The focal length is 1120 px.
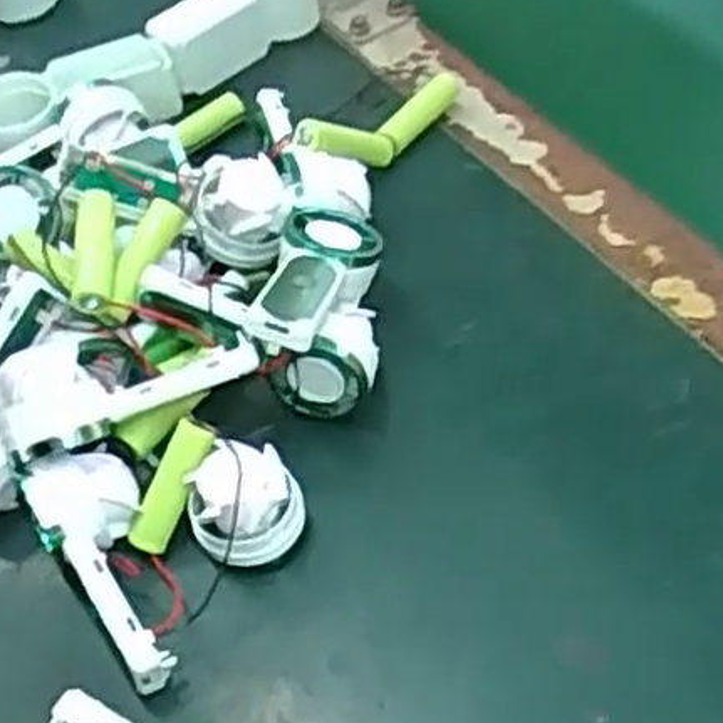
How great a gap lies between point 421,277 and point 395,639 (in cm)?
18.6

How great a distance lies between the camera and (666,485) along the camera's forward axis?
41.5 cm

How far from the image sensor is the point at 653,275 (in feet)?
1.628

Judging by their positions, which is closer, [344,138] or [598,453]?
[598,453]

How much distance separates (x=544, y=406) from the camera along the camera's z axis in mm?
447

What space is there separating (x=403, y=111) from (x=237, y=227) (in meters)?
0.128

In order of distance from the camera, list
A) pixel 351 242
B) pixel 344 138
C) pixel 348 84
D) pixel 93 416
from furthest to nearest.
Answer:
pixel 348 84
pixel 344 138
pixel 351 242
pixel 93 416

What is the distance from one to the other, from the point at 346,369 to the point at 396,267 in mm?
81

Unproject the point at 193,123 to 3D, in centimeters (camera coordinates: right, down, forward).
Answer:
(-8.4, -11.9, 59.5)

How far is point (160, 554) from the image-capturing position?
0.417 m

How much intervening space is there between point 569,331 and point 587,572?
0.116 m

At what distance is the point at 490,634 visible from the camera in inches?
15.27

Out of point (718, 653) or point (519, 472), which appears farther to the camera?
point (519, 472)

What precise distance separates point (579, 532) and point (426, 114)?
256 millimetres

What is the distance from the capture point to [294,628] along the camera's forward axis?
0.394 metres

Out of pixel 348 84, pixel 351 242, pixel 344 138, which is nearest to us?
pixel 351 242

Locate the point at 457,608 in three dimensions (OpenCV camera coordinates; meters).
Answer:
(0.034, 0.089, 0.395)

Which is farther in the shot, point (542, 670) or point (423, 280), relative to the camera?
point (423, 280)

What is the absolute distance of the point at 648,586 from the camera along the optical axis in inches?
15.28

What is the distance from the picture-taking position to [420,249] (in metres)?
0.524

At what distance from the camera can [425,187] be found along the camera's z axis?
21.89 inches

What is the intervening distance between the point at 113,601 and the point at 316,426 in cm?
11.3

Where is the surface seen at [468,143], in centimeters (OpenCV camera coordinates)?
(5.4, -10.7, 57.0)
